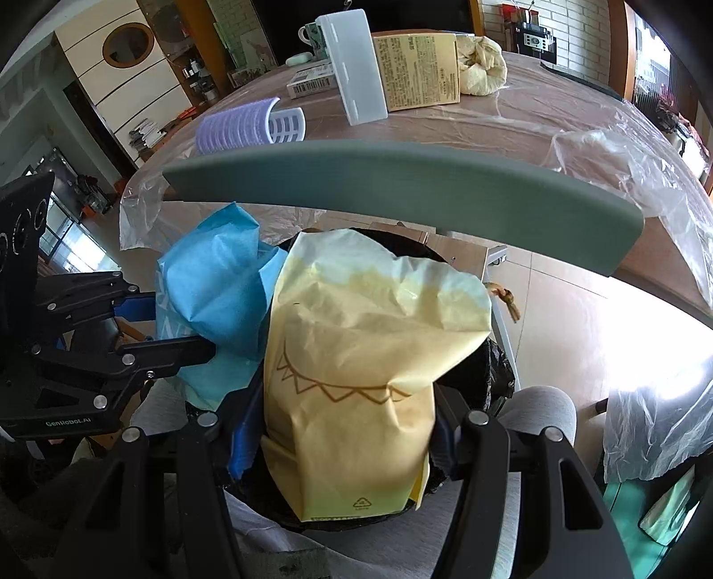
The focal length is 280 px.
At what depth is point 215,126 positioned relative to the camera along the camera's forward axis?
136mm

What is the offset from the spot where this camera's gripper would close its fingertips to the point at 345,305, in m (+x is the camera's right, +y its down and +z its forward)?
(0.000, -0.034, -0.026)

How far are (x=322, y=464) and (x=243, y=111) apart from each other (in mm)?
177

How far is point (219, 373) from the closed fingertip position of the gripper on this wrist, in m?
0.070

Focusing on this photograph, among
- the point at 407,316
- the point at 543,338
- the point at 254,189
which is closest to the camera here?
the point at 407,316

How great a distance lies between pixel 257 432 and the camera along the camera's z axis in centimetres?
8.4

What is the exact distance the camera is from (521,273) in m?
0.901

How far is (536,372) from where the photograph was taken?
72.1cm

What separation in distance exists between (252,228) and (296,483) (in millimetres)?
120

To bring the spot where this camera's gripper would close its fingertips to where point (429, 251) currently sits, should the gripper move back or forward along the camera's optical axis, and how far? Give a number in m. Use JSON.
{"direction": "forward", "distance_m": 0.070}

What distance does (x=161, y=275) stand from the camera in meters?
0.118

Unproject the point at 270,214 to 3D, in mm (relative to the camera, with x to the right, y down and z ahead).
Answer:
(-157, -184, 562)

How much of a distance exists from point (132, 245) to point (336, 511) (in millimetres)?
362

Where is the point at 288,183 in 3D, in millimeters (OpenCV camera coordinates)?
(-29, -61, 133)

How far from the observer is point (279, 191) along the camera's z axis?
142 mm

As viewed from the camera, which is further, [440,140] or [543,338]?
[543,338]

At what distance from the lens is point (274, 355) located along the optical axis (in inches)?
3.71

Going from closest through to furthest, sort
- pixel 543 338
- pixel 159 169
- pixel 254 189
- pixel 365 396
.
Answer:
pixel 365 396 → pixel 254 189 → pixel 159 169 → pixel 543 338

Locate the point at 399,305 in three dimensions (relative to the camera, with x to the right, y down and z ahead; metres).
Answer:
(0.022, 0.002, 0.106)

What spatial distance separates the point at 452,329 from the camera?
0.326 ft

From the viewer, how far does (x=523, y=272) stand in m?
0.899

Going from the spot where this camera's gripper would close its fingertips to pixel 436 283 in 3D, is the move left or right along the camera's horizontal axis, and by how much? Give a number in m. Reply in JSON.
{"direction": "right", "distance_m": 0.038}

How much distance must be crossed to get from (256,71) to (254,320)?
224.3 centimetres

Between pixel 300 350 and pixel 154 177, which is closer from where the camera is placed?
pixel 300 350

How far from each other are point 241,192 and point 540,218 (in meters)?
0.162

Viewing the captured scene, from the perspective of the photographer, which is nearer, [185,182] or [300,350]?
[300,350]

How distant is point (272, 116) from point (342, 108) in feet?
0.209
